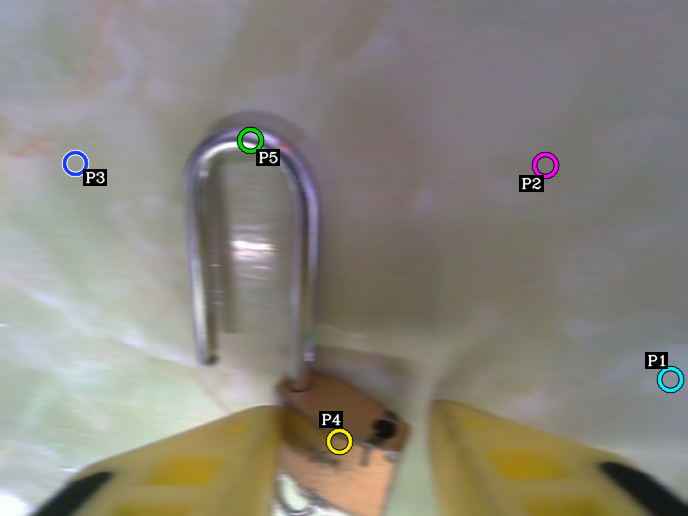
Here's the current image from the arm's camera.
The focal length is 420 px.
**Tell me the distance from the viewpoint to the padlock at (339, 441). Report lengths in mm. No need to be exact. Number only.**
84

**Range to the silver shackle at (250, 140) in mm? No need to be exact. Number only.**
69

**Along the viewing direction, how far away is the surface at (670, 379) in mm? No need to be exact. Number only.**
76

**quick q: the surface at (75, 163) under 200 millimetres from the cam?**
yes

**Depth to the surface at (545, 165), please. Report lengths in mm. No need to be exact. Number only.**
62

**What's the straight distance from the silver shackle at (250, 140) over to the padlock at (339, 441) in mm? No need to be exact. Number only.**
60

